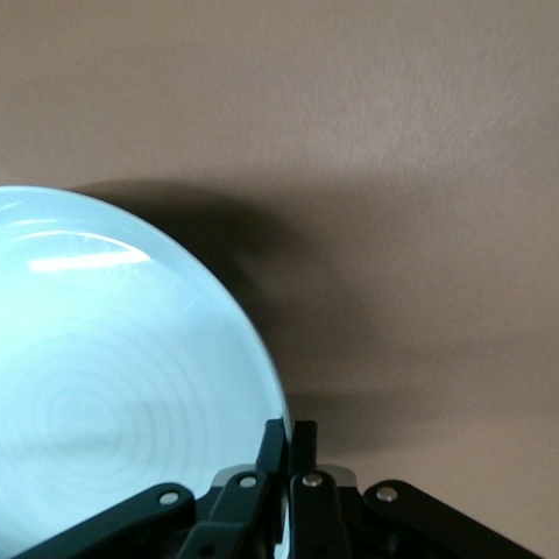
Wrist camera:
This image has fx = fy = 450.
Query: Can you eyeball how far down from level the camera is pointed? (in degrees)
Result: ~76°
